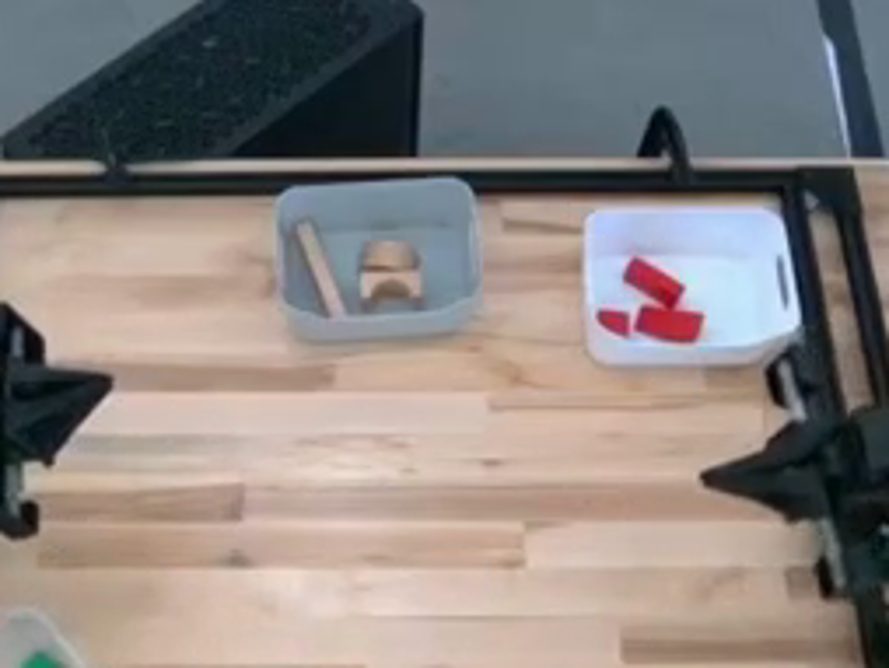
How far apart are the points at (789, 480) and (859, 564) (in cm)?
7.2
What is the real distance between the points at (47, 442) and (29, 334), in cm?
11.0
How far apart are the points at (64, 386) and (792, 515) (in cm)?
53.9
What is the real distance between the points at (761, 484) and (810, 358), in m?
0.099
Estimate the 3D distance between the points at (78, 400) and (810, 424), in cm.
52.8
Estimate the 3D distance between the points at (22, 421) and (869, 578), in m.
0.596
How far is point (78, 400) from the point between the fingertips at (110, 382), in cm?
2.6
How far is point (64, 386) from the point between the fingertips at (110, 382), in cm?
3.3
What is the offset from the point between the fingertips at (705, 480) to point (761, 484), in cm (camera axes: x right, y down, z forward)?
3.7, 0.1, -1.0
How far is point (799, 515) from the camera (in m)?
0.799
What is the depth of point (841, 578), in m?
0.778
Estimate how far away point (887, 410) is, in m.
0.742
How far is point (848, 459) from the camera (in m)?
0.784
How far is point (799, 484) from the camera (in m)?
0.784
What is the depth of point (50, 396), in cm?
82.7
